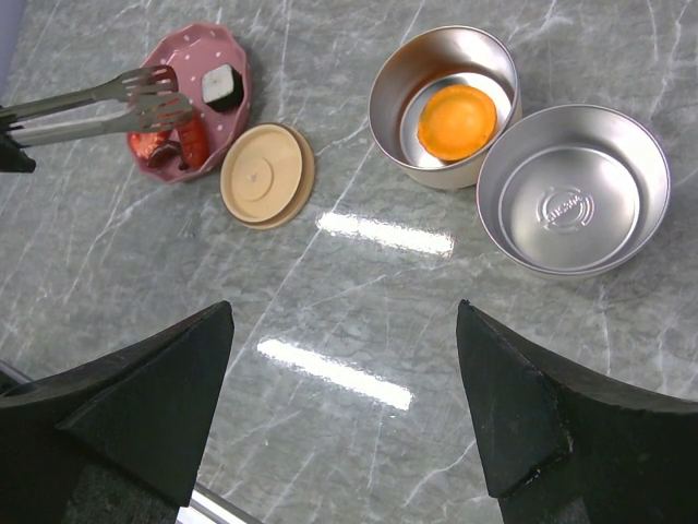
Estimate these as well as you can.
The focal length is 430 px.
Q1. the depth at the dark-and-pale block near (x=221, y=87)? Answer in millimeters. Answer in JSON.
A1. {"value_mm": 465}

Q2. How far into the scene is the pink dotted plate near (x=235, y=49), counting from the camera? Answer in millimeters. Answer in JSON.
A2. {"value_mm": 482}

Q3. Which is closer to the camera if you compare point (x=613, y=67) and point (x=474, y=414)? Answer in JSON.
A3. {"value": "point (x=474, y=414)"}

Q4. the depth at point (x=584, y=334)? Answer in millimeters. Answer in JSON.
A4. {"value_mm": 322}

Q5. Is point (x=395, y=330) at less than 800 millimetres from the camera? Answer in JSON.
A5. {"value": true}

